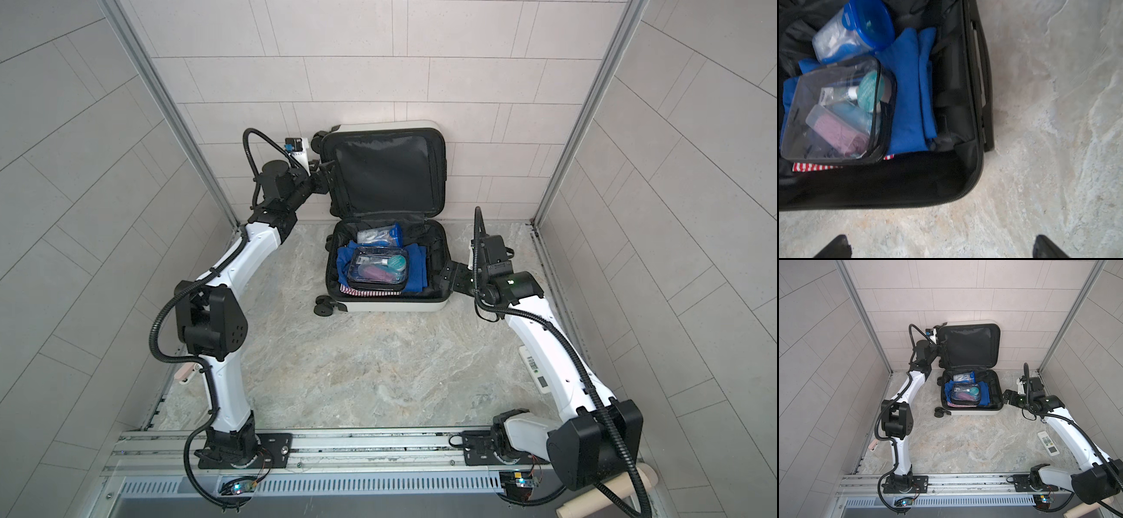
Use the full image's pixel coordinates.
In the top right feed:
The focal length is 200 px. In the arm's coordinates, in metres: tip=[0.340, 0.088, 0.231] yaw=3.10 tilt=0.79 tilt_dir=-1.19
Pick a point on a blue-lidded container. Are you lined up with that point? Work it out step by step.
Blue-lidded container: pixel (854, 29)
Where the gripper would land if it went straight down: (992, 204)
Offset right in the picture ≈ -0.170 m
Offset up in the picture ≈ 0.240 m
Picture right, in the arm's axes = (cos(yaw), sin(yaw)) = (cos(3.10), sin(3.10)) = (-0.999, 0.042)
Picture up, in the arm's axes = (-sin(yaw), cos(yaw)) = (-0.042, -0.999)
Move = offset right × picture right + offset up × picture up = -0.170 × (-0.999, 0.042) + 0.240 × (-0.042, -0.999) = (0.160, -0.247) m
Target = tip + move = (0.340, 0.088) + (0.160, -0.247) = (0.500, -0.159) m
Distance to move = √(0.160² + (-0.247)²) = 0.294 m
Lined up (within 0.02 m)? 0.294 ≥ 0.02, so no
